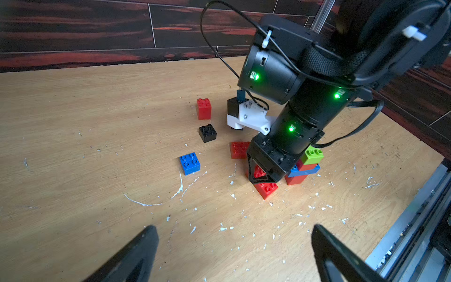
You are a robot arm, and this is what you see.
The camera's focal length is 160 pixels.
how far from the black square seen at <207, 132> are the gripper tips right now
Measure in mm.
281
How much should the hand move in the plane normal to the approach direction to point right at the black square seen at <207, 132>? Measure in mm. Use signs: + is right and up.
-51, -58
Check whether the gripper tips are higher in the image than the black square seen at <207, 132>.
no
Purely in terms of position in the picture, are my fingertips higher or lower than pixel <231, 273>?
higher
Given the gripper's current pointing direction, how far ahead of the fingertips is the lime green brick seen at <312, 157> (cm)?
17.3
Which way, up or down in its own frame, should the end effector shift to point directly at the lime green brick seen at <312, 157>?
down
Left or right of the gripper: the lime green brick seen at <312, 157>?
right
